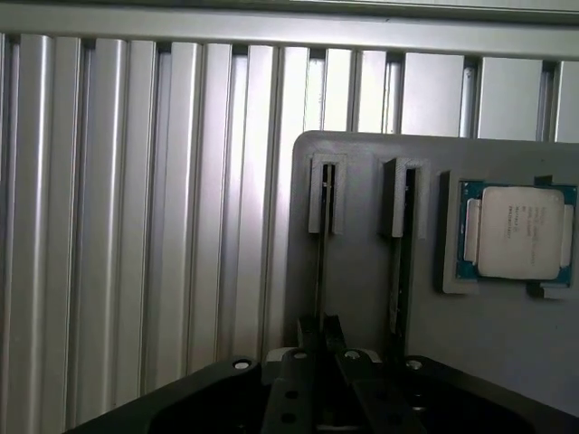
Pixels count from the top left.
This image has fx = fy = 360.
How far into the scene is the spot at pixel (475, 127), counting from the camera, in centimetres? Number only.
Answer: 18.2
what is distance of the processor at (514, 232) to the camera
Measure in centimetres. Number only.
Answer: 16.2
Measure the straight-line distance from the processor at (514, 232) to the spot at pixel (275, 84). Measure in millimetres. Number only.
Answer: 136
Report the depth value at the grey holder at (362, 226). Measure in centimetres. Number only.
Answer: 17.8
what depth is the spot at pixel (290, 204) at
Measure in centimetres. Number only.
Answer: 18.2
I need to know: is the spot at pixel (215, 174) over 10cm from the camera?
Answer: Yes
